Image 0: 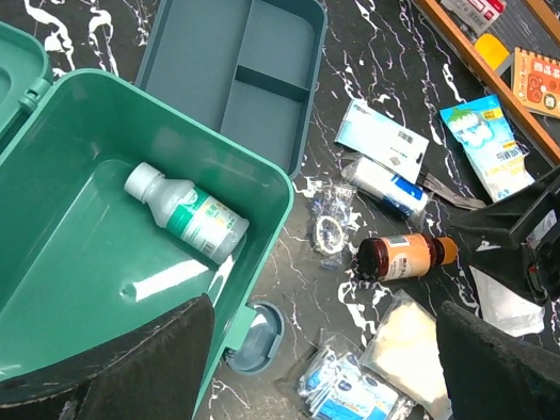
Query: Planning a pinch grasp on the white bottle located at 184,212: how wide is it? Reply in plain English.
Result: Around 42 mm, I'd say.
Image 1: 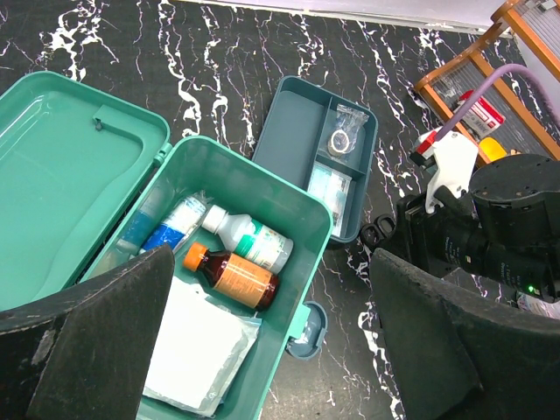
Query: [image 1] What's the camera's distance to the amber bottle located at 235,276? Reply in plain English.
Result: Somewhere near 349 mm.
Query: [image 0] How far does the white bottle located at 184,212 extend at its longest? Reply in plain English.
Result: Around 99 mm, longest side.
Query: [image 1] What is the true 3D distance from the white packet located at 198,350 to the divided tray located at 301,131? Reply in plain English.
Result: My estimate is 322 mm.
